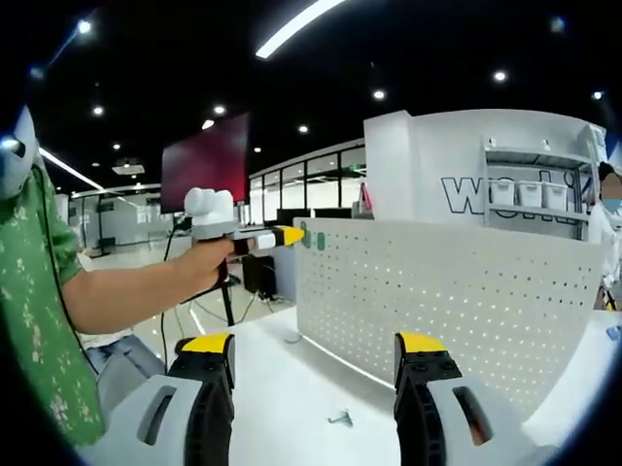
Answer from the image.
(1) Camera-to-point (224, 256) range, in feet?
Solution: Roughly 1 ft from the viewpoint.
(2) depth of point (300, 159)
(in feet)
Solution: That's 16 ft.
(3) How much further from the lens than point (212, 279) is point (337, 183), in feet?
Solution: About 13 ft.
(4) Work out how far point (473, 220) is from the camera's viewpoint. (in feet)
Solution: It's 6 ft away.
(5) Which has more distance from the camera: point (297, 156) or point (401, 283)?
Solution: That's point (297, 156).
